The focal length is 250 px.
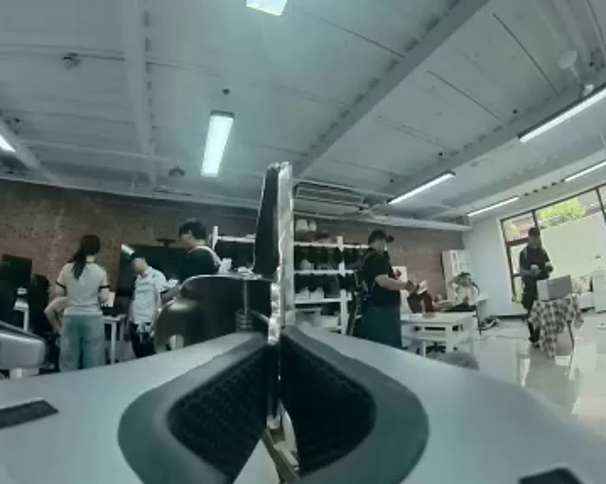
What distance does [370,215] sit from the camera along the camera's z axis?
4.869m

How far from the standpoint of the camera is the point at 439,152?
10.516ft

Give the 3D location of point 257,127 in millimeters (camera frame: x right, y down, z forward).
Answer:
(-493, -1248, 2565)

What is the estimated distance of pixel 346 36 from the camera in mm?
1472

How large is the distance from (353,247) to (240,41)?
3368 millimetres

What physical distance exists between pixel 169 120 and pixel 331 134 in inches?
70.38

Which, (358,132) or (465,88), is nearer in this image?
(465,88)

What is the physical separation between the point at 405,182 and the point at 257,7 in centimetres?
366.3

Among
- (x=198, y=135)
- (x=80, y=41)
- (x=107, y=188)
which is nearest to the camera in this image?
(x=80, y=41)

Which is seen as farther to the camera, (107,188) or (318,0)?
(107,188)

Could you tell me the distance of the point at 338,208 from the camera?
452.8 centimetres

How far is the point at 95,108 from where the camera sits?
1922 millimetres

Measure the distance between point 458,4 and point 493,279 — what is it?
18.010ft

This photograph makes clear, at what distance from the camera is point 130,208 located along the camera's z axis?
132.03 inches

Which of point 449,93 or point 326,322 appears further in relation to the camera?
point 326,322

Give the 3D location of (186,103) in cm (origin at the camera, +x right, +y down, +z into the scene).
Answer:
(-112.3, -131.5, 207.5)

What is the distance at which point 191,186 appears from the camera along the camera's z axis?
12.412 ft

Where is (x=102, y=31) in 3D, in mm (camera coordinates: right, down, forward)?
(-1449, -1476, 1126)

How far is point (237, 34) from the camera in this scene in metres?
1.405

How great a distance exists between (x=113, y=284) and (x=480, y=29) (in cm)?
491.1

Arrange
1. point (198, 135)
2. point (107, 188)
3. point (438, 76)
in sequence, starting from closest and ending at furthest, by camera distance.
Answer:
point (438, 76) < point (198, 135) < point (107, 188)

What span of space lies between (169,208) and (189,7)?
3004mm

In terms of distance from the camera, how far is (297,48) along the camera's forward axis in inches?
61.88
